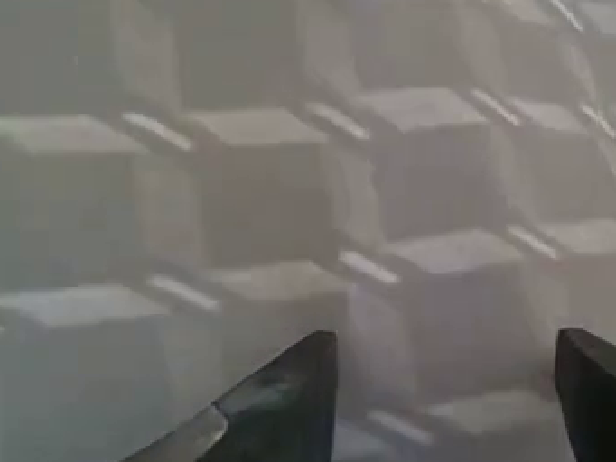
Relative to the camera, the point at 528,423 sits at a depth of 11.2 centimeters.
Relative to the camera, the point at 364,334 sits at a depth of 11.2 centimeters.
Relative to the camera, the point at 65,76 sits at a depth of 11.5 centimeters.
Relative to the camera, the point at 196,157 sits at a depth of 11.5 centimeters.
